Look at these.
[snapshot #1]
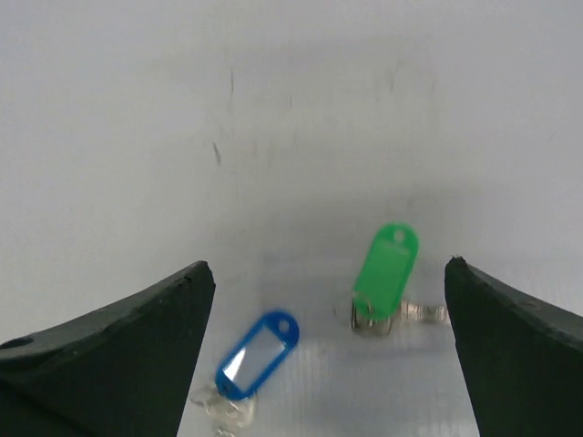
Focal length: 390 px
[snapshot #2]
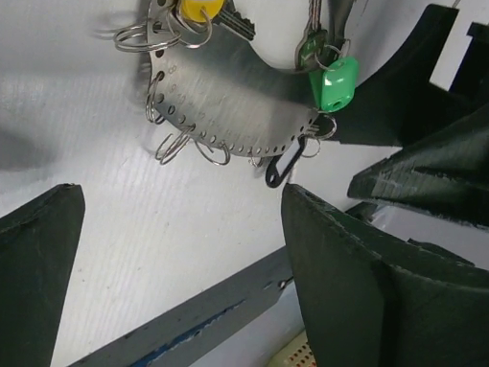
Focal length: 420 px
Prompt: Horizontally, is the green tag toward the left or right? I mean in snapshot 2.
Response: right

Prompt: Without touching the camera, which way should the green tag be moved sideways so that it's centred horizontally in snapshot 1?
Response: left

